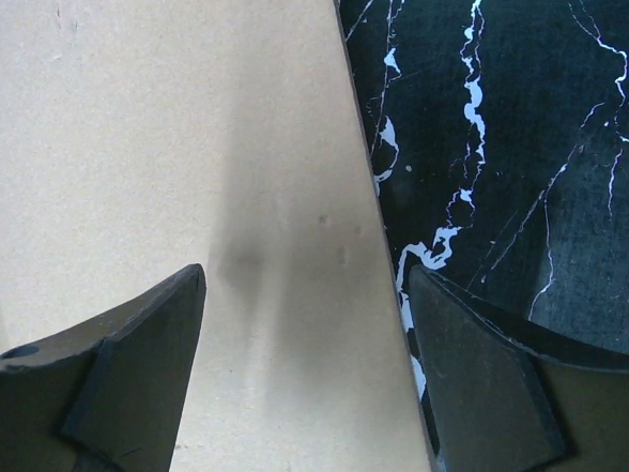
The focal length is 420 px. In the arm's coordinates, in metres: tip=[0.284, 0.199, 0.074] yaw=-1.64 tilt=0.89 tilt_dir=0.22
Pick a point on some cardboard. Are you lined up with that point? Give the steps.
Cardboard: at (162, 112)
Where the gripper would land if it went straight down: (317, 268)
Error right in the picture ≈ -0.070 m
Error up in the picture ≈ 0.064 m
Picture right, in the arm's axes = (cos(yaw), sin(yaw)) = (cos(-1.64), sin(-1.64)) = (-0.069, -0.998)
Picture up, in the arm's axes = (-sin(yaw), cos(yaw)) = (0.998, -0.069)
Move = error right × picture right + error up × picture up = -0.070 × (-0.069, -0.998) + 0.064 × (0.998, -0.069) = (0.069, 0.065) m
Target = tip + move = (0.284, 0.199) + (0.069, 0.065) = (0.353, 0.264) m
Distance to move = √(0.069² + 0.065²) = 0.095 m
Lined up (within 0.02 m)? 0.095 ≥ 0.02, so no
